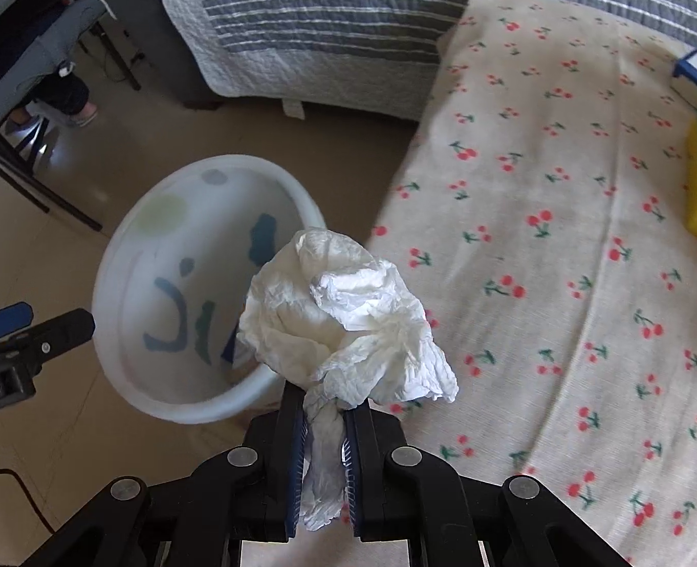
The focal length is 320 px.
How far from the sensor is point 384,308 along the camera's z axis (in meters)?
0.106

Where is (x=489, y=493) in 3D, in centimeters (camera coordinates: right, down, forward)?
(3.2, 4.7, 6.5)

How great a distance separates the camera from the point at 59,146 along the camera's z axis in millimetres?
1101

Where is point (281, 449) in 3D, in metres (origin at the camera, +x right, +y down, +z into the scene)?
(-0.015, 0.039, 0.076)

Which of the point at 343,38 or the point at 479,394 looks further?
the point at 343,38

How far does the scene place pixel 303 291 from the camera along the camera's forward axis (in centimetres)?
10.5

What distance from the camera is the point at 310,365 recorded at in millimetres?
101

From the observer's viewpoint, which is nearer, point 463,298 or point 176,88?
point 463,298

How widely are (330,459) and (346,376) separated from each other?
0.026 meters

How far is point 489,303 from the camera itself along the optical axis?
17.0cm

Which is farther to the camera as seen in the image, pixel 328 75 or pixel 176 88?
pixel 176 88

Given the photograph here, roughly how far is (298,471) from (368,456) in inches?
0.67

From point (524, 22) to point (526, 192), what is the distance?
6.77 inches

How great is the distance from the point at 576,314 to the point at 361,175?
507 millimetres

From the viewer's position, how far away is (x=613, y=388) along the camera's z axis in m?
0.133

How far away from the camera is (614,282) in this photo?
0.496 feet

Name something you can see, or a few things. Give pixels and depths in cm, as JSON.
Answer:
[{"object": "crumpled white tissue", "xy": [346, 314], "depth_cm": 10.2}, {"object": "bin", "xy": [121, 263], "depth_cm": 23.1}]

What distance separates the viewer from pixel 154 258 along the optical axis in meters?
0.253
